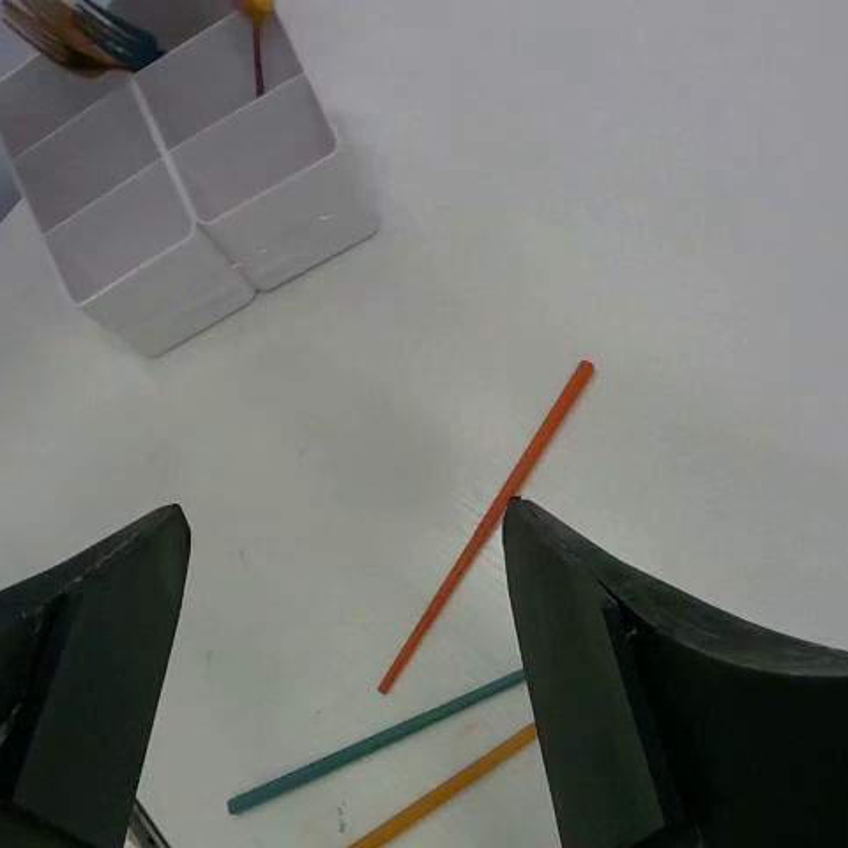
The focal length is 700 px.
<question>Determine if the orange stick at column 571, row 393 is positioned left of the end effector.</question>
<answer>no</answer>
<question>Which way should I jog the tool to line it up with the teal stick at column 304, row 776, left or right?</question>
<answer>Should be left.</answer>
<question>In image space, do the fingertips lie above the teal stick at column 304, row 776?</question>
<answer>Yes.</answer>
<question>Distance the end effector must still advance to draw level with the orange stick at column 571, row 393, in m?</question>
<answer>0.152 metres from the fingertips.</answer>
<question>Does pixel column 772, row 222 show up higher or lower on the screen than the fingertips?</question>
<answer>Pixel column 772, row 222 is higher in the picture.</answer>
